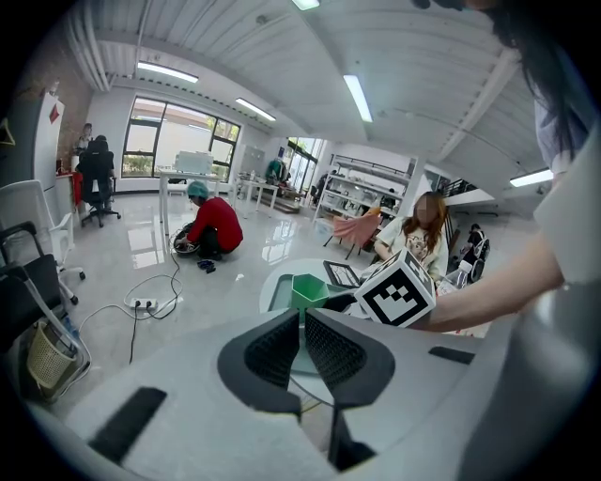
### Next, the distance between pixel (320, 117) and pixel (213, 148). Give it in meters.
3.41 m

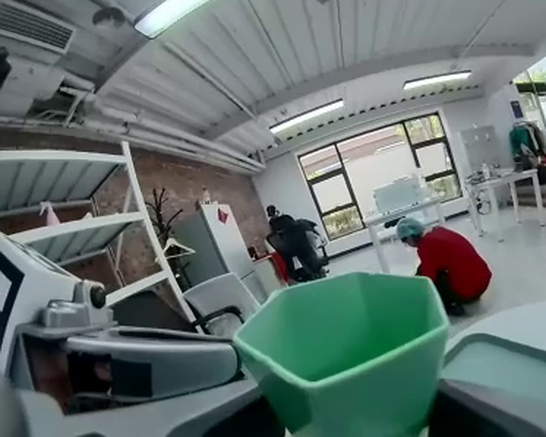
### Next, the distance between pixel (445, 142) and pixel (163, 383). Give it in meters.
5.80 m

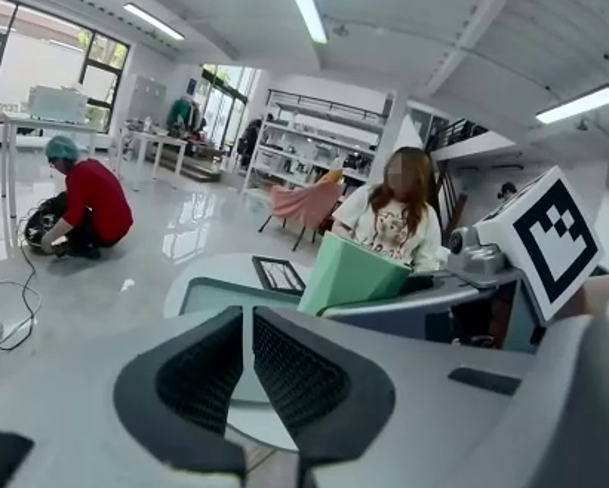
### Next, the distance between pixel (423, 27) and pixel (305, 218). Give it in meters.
2.60 m

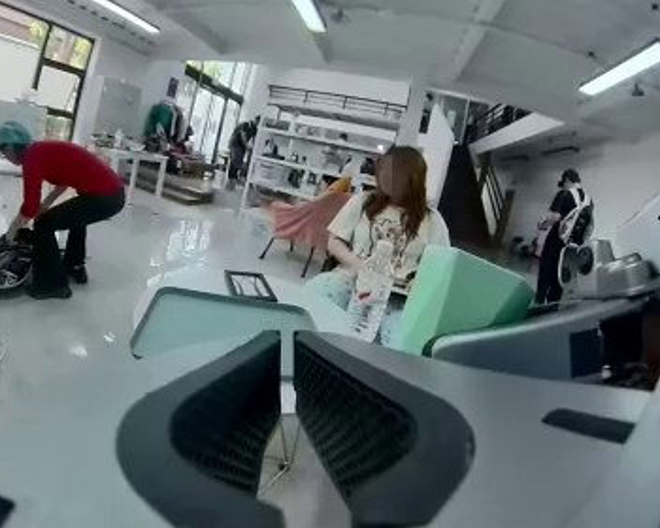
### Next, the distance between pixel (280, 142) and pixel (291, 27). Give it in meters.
1.62 m

